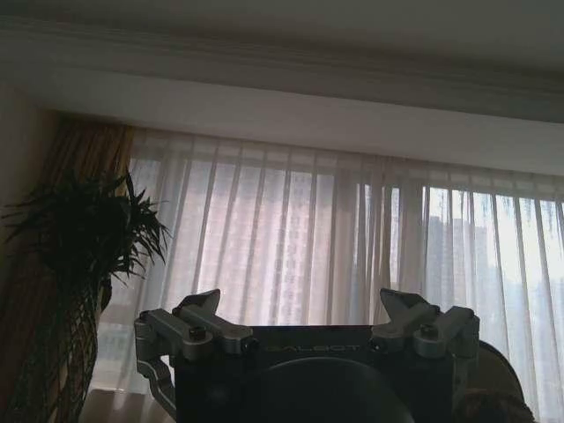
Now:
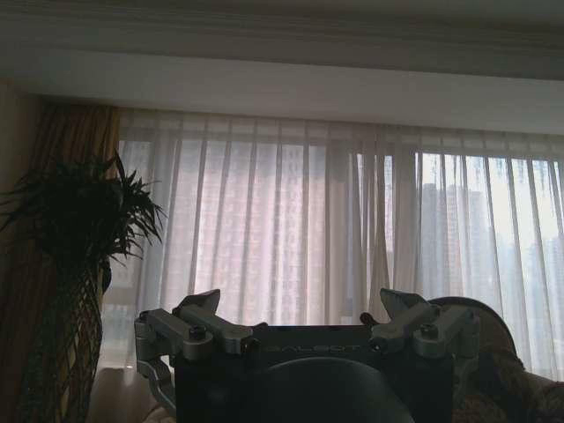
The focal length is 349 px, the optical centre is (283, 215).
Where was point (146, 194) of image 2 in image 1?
[153, 213]
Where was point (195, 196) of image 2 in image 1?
[201, 217]
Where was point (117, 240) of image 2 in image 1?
[121, 258]
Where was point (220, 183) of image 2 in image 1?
[227, 206]
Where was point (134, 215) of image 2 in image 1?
[139, 234]
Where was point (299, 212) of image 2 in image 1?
[304, 240]
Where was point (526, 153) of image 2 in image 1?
[534, 193]
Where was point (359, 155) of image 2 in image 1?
[366, 186]
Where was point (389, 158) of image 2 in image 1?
[396, 190]
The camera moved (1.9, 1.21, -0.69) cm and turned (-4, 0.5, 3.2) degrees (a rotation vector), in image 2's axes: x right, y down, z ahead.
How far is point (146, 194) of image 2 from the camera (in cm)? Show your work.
Match in image 1: (153, 213)
Lens distortion: small
Without the rotation = (153, 213) rotated by (4, -0.5, -3.2) degrees = (149, 196)
Shift in x = 149 - 146 = 3 px, too small to triangulate
Depth by eye: about 190.8 cm
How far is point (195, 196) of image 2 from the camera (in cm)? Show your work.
Match in image 1: (201, 217)
Lens distortion: small
Without the rotation = (201, 217) rotated by (4, -0.5, -3.2) degrees = (197, 197)
Shift in x = 197 - 195 = 2 px, too small to triangulate
Depth by eye: about 254.1 cm
